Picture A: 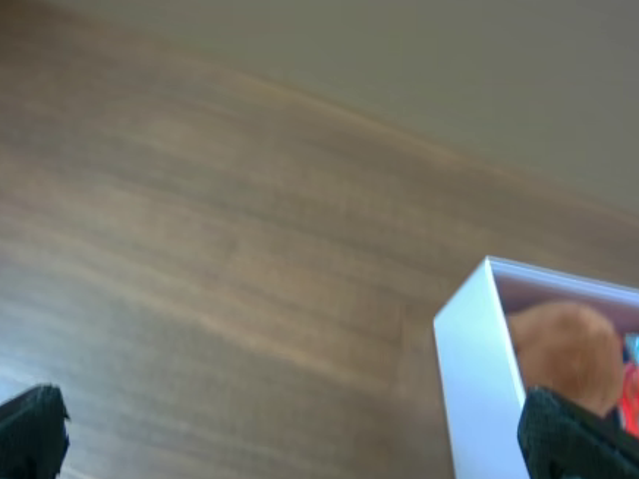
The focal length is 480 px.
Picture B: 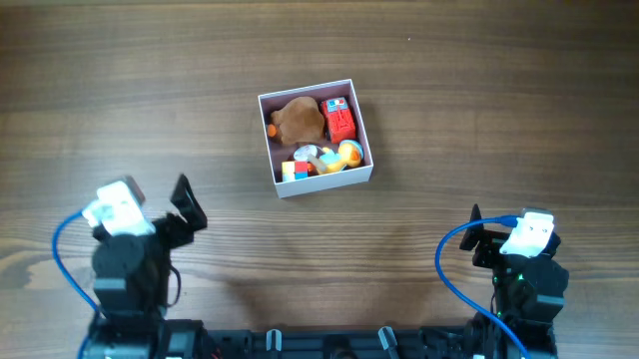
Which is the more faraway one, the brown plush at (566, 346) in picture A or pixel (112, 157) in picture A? pixel (112, 157) in picture A
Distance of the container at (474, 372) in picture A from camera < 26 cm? no
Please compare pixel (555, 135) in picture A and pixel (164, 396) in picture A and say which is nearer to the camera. pixel (164, 396) in picture A
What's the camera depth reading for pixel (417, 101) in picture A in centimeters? approximately 61.0 cm
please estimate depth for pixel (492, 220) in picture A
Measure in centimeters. approximately 55.3 cm
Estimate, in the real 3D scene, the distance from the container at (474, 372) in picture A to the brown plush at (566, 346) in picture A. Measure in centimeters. approximately 6.8 cm
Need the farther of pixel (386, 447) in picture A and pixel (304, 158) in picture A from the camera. pixel (304, 158) in picture A
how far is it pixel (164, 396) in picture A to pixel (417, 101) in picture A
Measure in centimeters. approximately 46.4 cm
